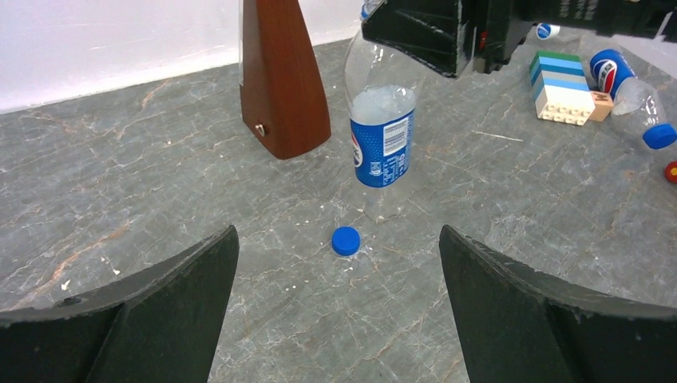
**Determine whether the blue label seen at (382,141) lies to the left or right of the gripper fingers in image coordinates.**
right

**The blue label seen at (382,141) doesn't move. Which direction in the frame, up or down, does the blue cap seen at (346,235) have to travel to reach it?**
up

